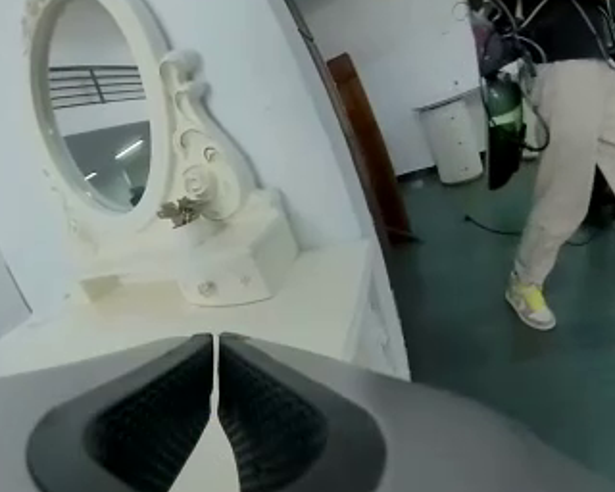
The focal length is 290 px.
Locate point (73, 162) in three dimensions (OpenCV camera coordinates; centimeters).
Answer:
(-64.4, -21.7, 61.0)

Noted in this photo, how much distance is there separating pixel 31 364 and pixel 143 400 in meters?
0.629

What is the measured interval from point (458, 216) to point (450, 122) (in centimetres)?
86.7

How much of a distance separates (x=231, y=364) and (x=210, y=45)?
49.8cm

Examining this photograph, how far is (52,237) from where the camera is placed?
0.805 metres

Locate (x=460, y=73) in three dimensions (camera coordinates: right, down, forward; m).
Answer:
(1.516, -1.494, 2.403)

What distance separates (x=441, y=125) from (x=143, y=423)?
8.840ft

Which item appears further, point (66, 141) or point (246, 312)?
point (66, 141)

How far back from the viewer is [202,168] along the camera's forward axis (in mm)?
466

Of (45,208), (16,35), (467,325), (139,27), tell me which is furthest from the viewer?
(467,325)

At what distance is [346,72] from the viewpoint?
1553mm

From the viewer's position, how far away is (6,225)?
0.947m

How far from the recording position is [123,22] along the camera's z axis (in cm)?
34.8

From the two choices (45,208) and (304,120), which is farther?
(45,208)

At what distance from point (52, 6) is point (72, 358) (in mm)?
810

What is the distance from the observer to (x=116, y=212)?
0.616 meters

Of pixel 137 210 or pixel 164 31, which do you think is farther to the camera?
pixel 137 210

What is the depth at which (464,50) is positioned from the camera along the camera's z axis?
230.3cm

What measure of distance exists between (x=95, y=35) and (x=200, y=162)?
1.413 feet

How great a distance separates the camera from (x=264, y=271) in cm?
40.9

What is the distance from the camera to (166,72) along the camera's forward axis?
38.7 centimetres

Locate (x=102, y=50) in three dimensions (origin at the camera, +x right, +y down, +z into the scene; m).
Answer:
(-0.439, -0.433, 0.440)

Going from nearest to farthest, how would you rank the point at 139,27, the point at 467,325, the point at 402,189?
1. the point at 139,27
2. the point at 467,325
3. the point at 402,189
